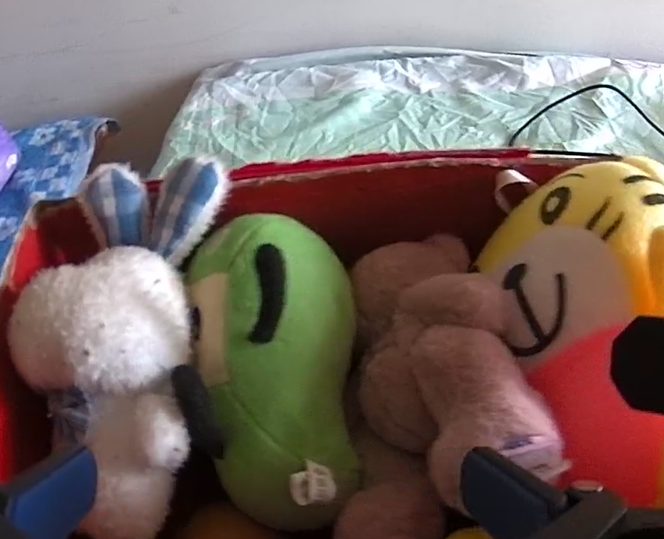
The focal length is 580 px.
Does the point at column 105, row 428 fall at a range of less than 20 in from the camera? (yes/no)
Yes
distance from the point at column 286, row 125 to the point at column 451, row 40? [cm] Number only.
22.1
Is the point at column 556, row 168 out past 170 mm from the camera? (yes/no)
Yes
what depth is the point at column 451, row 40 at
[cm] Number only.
58.5
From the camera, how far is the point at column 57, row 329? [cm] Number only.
18.2
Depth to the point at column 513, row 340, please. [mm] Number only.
203
